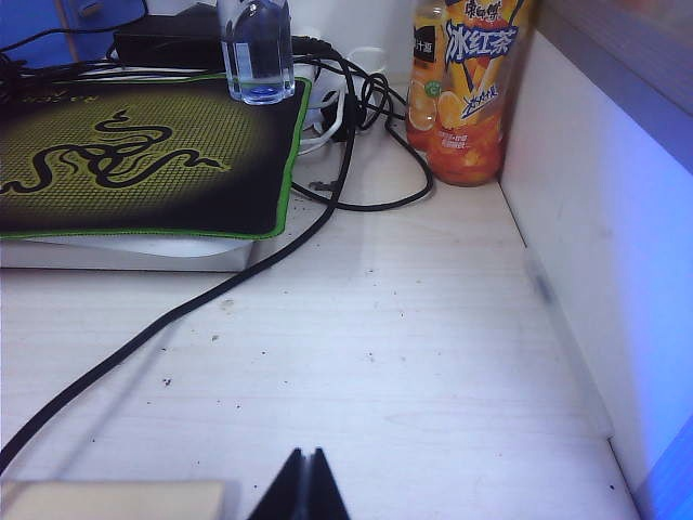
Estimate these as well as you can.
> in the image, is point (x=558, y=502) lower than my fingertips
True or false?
true
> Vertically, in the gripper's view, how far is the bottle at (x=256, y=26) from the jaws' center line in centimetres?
up: 3.6 cm
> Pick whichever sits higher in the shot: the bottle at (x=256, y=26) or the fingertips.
the bottle at (x=256, y=26)
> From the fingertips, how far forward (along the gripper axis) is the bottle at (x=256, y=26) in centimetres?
34.8 cm
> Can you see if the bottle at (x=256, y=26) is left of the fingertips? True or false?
true
